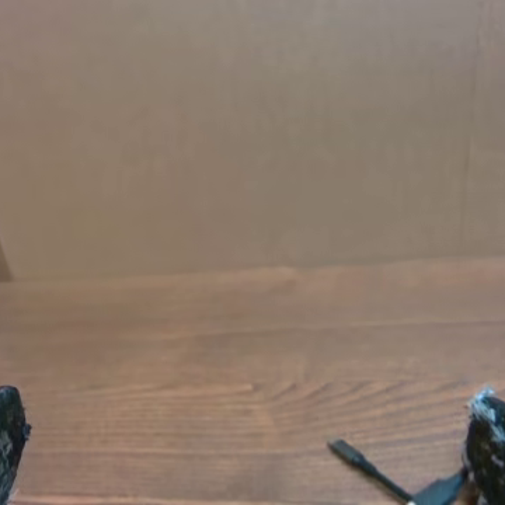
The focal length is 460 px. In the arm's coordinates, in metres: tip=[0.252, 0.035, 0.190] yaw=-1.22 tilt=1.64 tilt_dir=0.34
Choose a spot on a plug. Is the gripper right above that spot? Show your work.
Plug: at (355, 460)
Going straight down, the gripper lands: below the image
Error right in the image ≈ 0.051 m
Error up in the image ≈ 0.166 m
Image right, in the arm's axes = (cos(yaw), sin(yaw)) = (cos(-1.22), sin(-1.22)) = (0.344, -0.939)
Image up, in the arm's axes = (-sin(yaw), cos(yaw)) = (0.939, 0.344)
Move = error right × image right + error up × image up = 0.051 × (0.344, -0.939) + 0.166 × (0.939, 0.344) = (0.173, 0.009) m
Goal = tip + move = (0.252, 0.035) + (0.173, 0.009) = (0.425, 0.044) m
Length of the move = √(0.173² + 0.009²) = 0.173 m
Lined up (within 0.02 m)? 0.173 ≥ 0.02, so no
